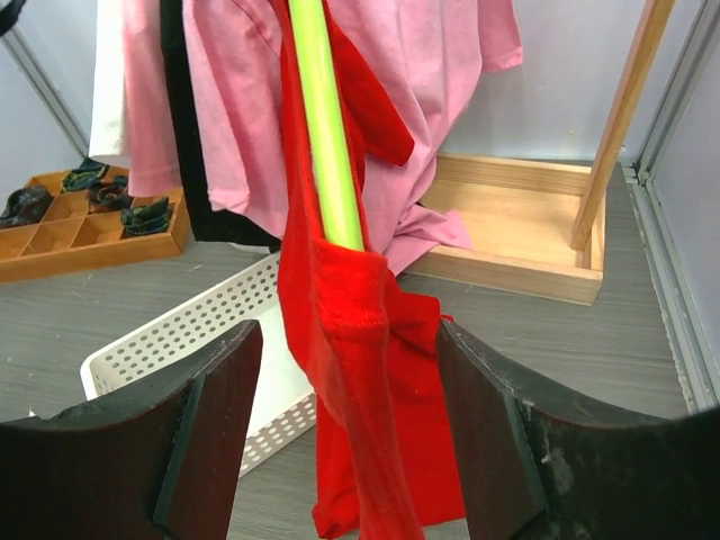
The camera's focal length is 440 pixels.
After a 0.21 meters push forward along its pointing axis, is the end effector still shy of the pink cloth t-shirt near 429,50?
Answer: yep
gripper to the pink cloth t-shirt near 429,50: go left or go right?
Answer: right
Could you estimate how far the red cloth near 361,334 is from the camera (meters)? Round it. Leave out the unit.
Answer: 0.14
